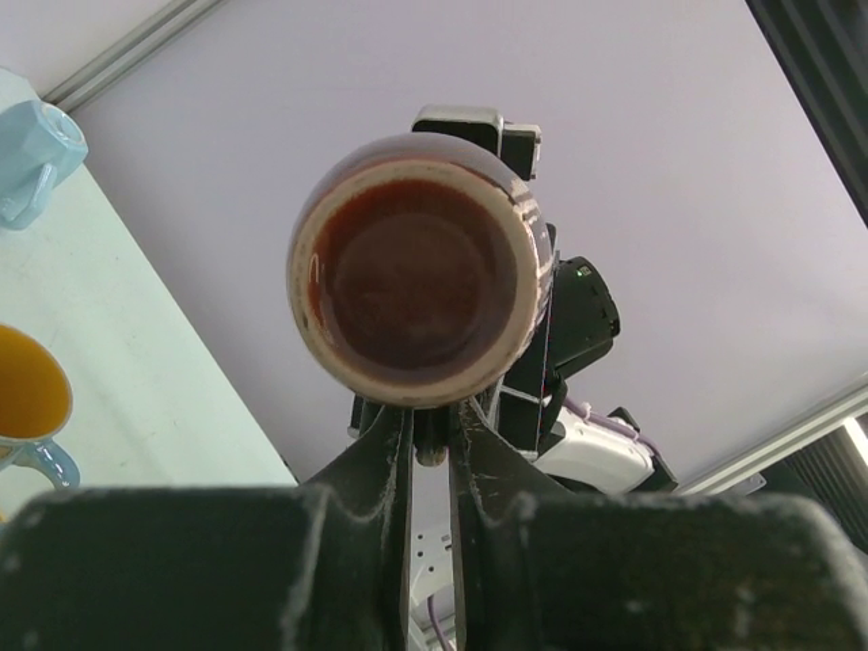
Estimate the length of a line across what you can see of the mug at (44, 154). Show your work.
True size ≈ 10.5 cm
Opposite edges: (44, 102), (44, 209)
Apparent size = 209 - 102 = 107 px
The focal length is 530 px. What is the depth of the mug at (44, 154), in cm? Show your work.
Distance from the camera = focal length * true size / apparent size = 530 * 10.5 / 107 = 52.0 cm
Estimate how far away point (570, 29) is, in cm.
76.7
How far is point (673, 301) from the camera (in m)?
0.81
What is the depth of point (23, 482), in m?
0.41
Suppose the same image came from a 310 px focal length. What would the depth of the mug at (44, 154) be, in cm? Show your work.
Distance from the camera = focal length * true size / apparent size = 310 * 10.5 / 107 = 30.4 cm
